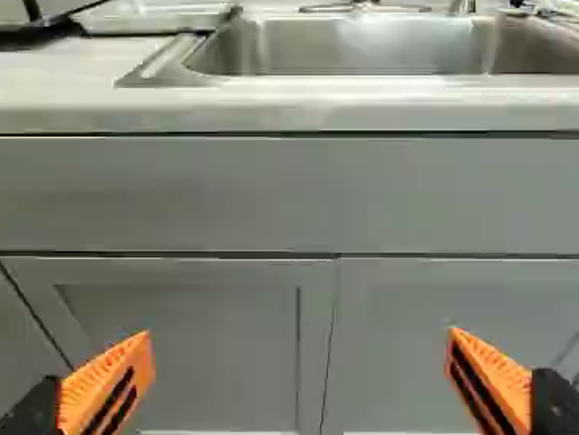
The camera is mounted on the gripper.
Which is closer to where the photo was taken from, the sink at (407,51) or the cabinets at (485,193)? cabinets
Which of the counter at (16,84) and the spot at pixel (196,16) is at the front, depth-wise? counter at (16,84)
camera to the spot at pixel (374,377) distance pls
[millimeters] 576
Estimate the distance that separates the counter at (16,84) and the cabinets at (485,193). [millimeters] 525
